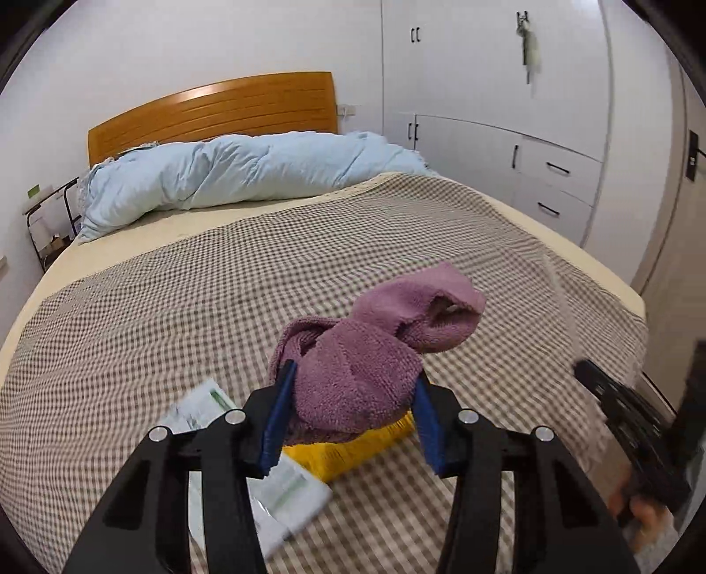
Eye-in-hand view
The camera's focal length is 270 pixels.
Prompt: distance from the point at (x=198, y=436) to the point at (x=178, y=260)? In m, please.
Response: 0.584

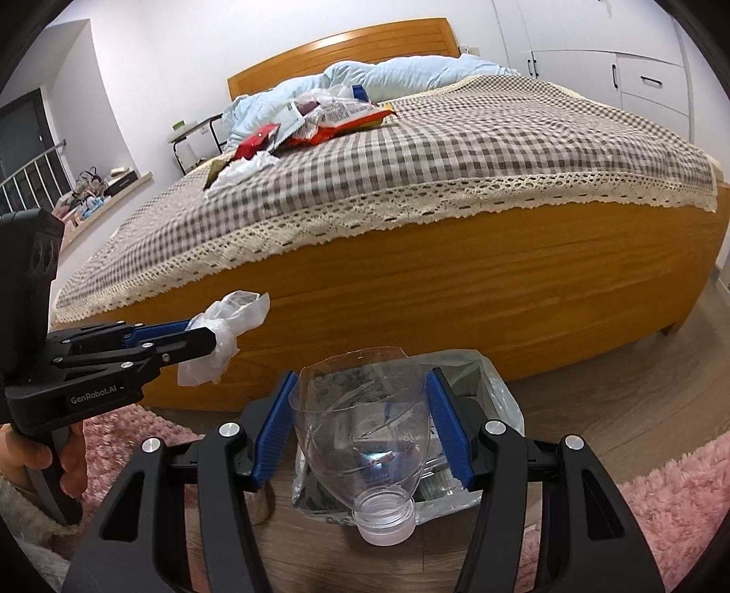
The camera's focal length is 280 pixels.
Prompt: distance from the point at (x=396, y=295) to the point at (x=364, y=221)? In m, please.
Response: 0.090

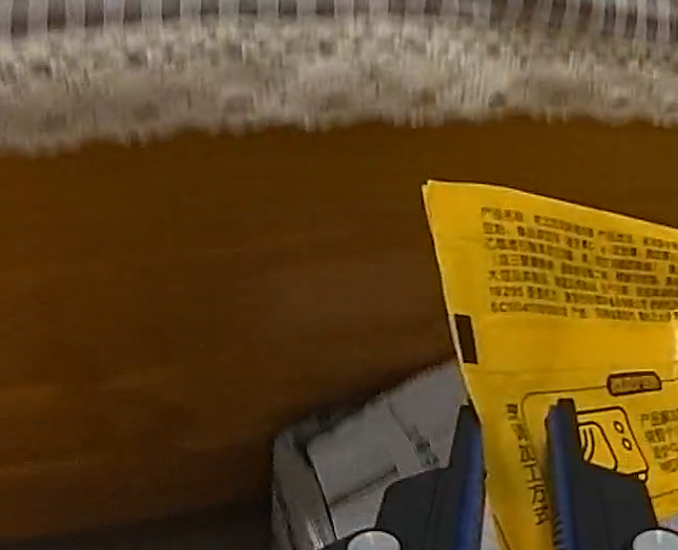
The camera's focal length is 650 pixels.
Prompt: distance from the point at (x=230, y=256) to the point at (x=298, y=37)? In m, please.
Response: 0.094

